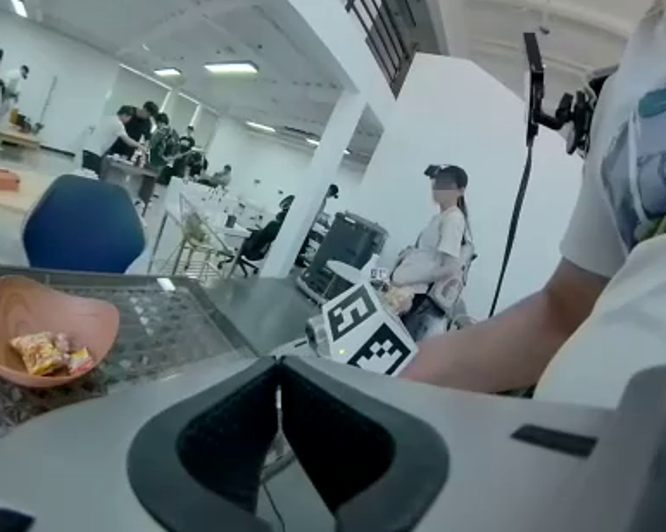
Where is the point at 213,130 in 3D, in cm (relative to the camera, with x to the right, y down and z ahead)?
(-234.8, -274.0, 442.4)

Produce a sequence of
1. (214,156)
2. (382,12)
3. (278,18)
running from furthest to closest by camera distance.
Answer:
1. (214,156)
2. (382,12)
3. (278,18)

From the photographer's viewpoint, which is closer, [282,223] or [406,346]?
[406,346]

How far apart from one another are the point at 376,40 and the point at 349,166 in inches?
84.35

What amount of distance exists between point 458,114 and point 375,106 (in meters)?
1.050

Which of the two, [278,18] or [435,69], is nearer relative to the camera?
[278,18]

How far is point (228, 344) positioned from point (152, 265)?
2092mm

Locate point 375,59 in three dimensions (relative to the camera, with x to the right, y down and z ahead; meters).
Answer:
(0.646, -2.522, 2.711)

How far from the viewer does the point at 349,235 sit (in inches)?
110.80

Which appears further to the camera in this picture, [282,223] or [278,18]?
[282,223]

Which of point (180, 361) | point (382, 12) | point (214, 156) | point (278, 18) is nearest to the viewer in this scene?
point (180, 361)

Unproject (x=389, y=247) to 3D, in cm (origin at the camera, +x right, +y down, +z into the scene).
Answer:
(68.9, -21.4, 324.0)

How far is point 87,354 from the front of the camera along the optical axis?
31.2cm

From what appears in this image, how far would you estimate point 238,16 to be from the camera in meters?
1.927

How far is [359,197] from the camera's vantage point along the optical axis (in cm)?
344.7

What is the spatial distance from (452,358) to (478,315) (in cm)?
300.6

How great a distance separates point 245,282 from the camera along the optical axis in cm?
277.9

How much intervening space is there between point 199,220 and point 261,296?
127.7cm

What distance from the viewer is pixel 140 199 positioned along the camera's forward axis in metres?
3.212

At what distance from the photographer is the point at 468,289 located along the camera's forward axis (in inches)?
113.94

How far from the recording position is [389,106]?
320.8 centimetres

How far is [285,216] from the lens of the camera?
3.052 m

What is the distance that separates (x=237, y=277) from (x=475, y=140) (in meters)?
3.231
